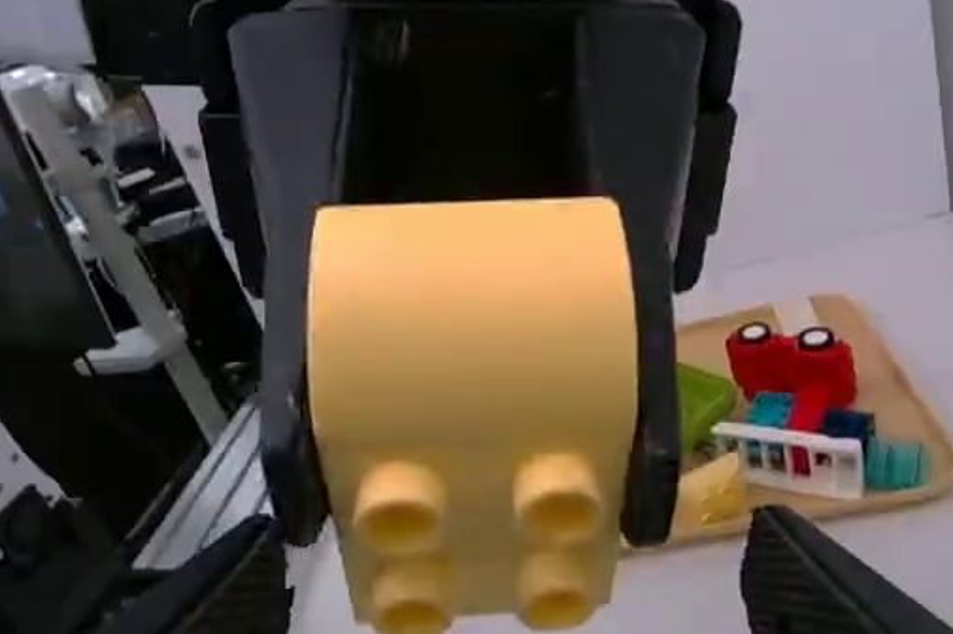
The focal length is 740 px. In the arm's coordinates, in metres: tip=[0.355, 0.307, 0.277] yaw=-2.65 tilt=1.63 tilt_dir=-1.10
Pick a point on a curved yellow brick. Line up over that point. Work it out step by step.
Curved yellow brick: at (476, 317)
Spot straight below the gripper: below the picture
Gap right in the picture ≈ 0.007 m
Gap up in the picture ≈ -0.010 m, ignoring height (the point only appears above the landing spot because of the viewpoint)
Picture right, in the arm's axes = (cos(yaw), sin(yaw)) = (cos(-2.65), sin(-2.65)) = (-0.882, -0.472)
Picture up, in the arm's axes = (-sin(yaw), cos(yaw)) = (0.472, -0.882)
Move = gap right × picture right + gap up × picture up = 0.007 × (-0.882, -0.472) + (-0.010) × (0.472, -0.882) = (-0.011, 0.006) m
Target = tip + move = (0.355, 0.307) + (-0.011, 0.006) = (0.344, 0.313) m
Length of the move = √((-0.011)² + 0.006²) = 0.013 m
Lined up to begin with (within 0.02 m)? 0.013 < 0.02, so yes
